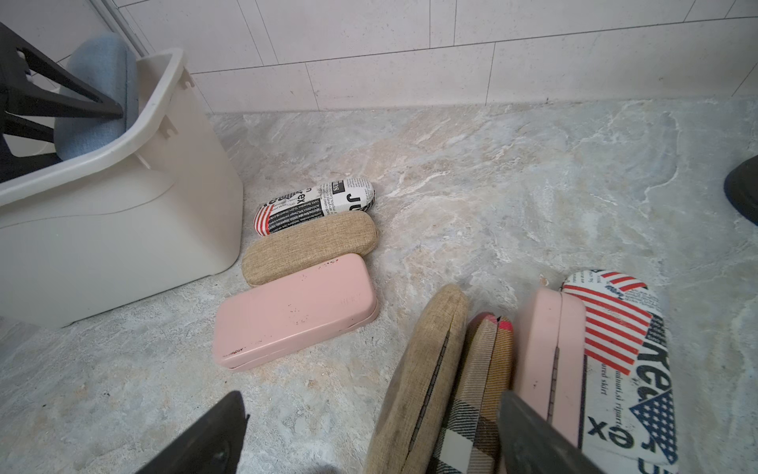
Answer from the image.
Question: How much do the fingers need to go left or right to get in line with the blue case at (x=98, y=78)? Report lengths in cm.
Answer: left: 25.0

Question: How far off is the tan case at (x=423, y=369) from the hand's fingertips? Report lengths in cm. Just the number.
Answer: 9.8

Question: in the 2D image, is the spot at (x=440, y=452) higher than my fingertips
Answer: no

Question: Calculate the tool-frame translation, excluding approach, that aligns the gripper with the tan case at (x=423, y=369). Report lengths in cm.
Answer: right: 3.7 / down: 6.1

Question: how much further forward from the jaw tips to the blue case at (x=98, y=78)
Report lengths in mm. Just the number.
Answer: 222

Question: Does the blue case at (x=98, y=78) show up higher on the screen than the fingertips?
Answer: yes

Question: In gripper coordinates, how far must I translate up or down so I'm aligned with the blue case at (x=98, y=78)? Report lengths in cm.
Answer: up: 11.2

